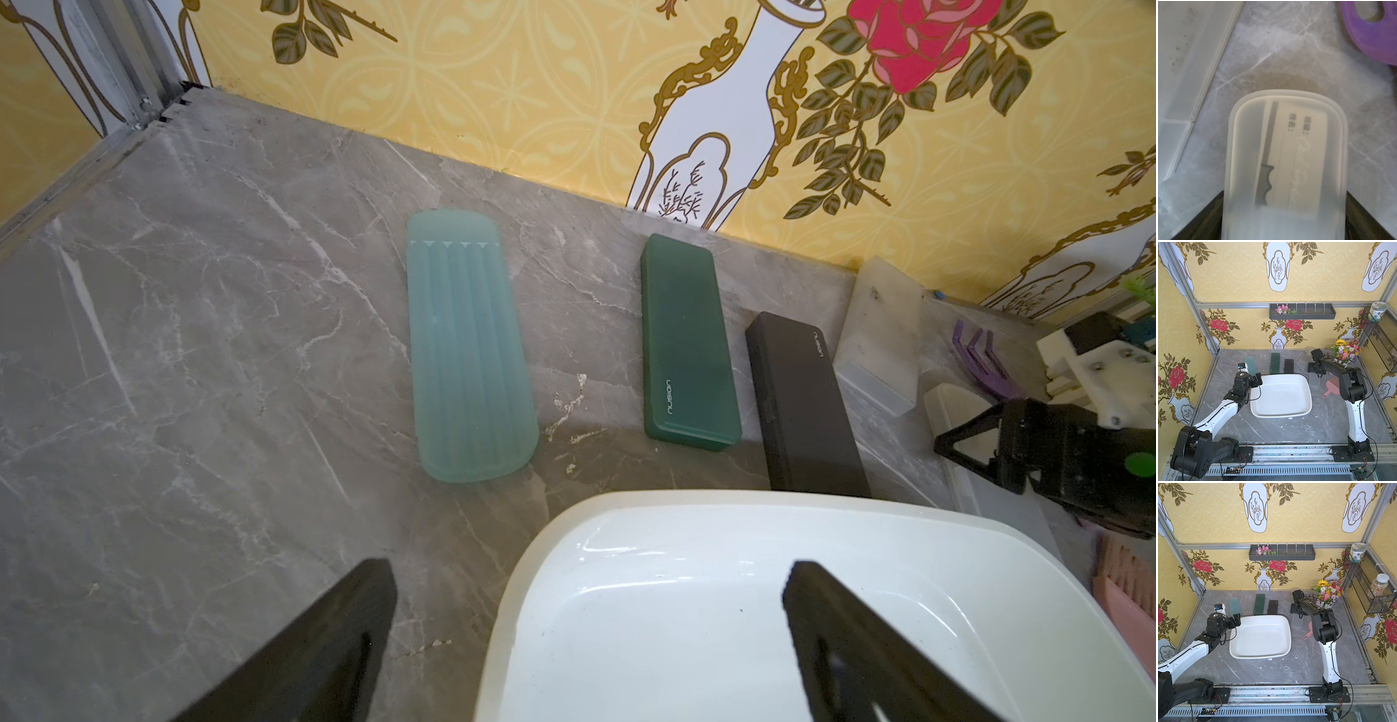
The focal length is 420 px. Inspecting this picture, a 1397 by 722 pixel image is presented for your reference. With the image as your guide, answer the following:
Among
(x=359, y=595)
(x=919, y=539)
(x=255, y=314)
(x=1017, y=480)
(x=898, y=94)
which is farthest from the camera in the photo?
(x=898, y=94)

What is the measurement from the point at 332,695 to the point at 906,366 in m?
0.498

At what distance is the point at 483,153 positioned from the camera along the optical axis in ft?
1.453

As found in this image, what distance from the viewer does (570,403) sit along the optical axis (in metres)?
0.311

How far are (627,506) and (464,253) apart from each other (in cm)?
22.7

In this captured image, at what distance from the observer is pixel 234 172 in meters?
0.336

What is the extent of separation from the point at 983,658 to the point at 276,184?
622mm

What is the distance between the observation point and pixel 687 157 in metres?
0.441

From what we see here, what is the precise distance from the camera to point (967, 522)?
244 millimetres

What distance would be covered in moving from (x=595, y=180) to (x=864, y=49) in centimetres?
26.8

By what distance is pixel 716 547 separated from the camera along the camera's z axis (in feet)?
0.804

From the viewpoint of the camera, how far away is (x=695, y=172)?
0.452 m

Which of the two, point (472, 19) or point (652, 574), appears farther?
point (472, 19)

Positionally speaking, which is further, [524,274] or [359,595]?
[524,274]

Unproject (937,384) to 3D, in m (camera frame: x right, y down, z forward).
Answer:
(0.387, 0.024, 0.439)

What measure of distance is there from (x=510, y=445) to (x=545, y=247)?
193 millimetres

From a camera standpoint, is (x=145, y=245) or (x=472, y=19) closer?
(x=145, y=245)

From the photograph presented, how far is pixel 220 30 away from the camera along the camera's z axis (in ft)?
1.185

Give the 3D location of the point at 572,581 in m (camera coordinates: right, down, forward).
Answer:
(-0.003, 0.118, 0.241)

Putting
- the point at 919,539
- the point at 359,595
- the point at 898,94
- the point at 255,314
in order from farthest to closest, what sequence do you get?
the point at 898,94
the point at 255,314
the point at 919,539
the point at 359,595

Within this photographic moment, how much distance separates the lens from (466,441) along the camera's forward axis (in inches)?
10.63

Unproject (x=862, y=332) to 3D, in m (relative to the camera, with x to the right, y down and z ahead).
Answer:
(0.289, -0.026, 0.415)

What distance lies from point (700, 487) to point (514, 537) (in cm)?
13.8
